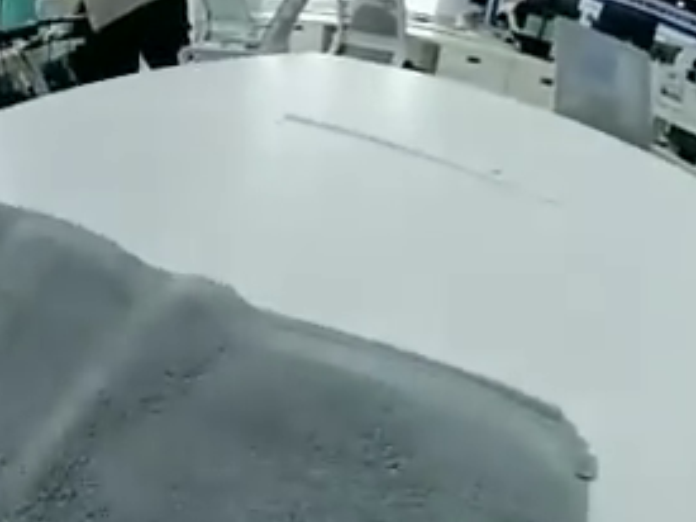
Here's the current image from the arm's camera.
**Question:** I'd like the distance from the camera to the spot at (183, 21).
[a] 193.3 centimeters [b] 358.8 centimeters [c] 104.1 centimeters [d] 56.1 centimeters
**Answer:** a

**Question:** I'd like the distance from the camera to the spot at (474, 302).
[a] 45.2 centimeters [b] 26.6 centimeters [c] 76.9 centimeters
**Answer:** b

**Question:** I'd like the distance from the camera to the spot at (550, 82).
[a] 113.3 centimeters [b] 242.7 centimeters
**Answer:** b

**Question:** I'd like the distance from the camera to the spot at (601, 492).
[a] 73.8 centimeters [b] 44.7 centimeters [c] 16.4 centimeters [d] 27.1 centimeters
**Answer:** c

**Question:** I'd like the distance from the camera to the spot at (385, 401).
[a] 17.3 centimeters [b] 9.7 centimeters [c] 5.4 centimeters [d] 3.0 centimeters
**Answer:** a

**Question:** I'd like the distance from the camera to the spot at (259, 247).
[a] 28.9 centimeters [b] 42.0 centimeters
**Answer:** a

